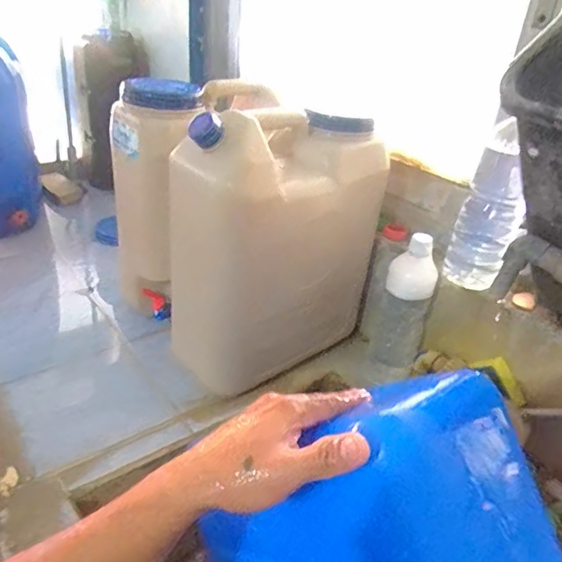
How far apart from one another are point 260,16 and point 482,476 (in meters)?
1.017

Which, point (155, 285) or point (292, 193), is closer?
point (292, 193)

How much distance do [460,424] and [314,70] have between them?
2.946ft

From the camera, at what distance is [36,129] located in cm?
134.3

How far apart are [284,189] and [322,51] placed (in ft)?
2.313

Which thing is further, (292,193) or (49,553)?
(292,193)

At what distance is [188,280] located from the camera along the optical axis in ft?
2.474

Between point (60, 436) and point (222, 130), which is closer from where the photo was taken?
point (222, 130)

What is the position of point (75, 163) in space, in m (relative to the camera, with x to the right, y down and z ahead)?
(-0.569, -0.325, 1.397)

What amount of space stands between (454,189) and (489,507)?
1.501 feet

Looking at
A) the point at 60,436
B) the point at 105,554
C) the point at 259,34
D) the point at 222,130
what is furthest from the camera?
the point at 259,34

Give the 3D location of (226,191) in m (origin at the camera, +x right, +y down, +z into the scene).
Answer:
(-0.066, -0.107, 0.604)

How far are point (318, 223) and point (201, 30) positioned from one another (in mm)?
712

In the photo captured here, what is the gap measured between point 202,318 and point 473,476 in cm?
44.1

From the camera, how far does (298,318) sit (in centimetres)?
79.4

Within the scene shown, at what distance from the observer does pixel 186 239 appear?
72.0 cm

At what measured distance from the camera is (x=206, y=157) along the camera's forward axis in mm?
639

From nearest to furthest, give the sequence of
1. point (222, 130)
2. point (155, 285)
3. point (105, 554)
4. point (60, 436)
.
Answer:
point (105, 554)
point (222, 130)
point (60, 436)
point (155, 285)

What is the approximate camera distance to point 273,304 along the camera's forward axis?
75.9cm

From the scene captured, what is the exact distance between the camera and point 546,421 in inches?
26.57

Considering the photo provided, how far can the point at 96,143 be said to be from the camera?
134.0 cm

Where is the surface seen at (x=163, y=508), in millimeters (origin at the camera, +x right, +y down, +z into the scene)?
(-75, 146, 323)

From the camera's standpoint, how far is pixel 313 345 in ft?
2.736
